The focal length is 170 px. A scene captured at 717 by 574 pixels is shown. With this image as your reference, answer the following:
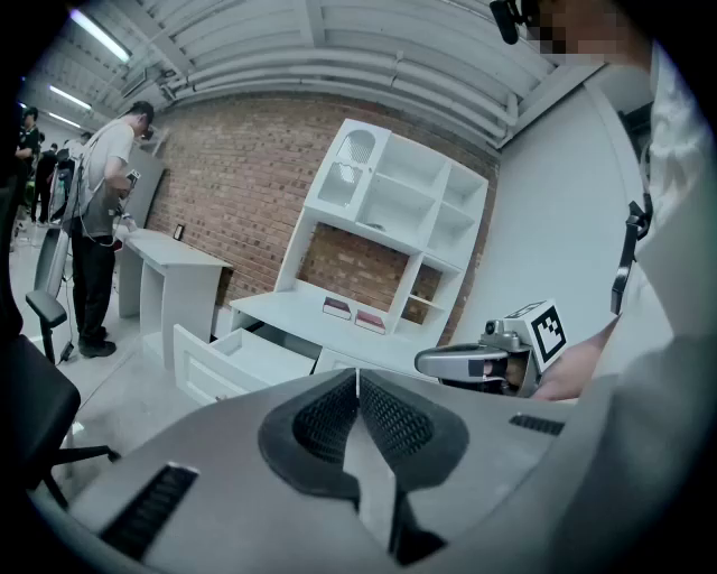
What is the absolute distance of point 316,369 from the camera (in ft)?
1.877

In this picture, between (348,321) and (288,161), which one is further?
(288,161)

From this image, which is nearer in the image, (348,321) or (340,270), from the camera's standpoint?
(348,321)

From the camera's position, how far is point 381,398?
3.11 inches

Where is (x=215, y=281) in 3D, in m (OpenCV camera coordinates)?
(-1.042, -0.019, 1.035)

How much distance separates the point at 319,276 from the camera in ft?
3.914

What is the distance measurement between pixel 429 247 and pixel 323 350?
957 millimetres

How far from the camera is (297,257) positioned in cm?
103.6

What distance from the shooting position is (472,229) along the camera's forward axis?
2.962 feet

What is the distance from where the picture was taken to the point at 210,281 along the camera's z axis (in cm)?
97.7

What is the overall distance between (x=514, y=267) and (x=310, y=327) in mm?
1255

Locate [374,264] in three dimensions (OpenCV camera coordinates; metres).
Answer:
(0.124, -0.146, 1.194)

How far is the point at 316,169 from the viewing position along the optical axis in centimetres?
114.1

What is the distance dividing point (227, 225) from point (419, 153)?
1532mm

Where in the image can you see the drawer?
[231,357]

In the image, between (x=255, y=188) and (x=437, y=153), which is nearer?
(x=437, y=153)

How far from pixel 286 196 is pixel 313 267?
59.2 cm

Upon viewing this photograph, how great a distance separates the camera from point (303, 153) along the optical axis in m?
1.125
